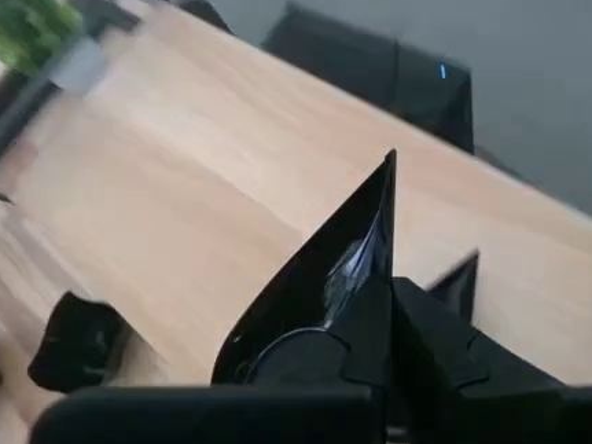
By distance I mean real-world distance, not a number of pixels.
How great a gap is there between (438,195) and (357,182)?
49 millimetres

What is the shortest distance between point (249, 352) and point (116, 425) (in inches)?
3.16

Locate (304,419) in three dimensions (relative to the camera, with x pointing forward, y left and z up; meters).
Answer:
(0.036, -0.001, -0.016)

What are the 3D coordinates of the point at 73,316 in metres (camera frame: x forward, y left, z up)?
(0.468, 0.221, -0.095)

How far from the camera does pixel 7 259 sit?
0.575 meters

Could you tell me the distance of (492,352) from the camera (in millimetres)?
65

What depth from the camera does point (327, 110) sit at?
0.947ft

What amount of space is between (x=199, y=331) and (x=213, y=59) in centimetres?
20.1

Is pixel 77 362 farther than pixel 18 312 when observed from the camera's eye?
No

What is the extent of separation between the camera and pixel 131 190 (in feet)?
1.079

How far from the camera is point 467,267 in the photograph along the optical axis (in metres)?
0.222

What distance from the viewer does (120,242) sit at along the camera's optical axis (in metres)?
0.317

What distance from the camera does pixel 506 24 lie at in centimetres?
113.3

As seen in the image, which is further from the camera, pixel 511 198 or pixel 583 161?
pixel 583 161

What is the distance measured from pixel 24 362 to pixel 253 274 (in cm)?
38.5

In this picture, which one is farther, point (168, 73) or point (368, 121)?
point (168, 73)

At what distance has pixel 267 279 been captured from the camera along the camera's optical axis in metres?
0.266
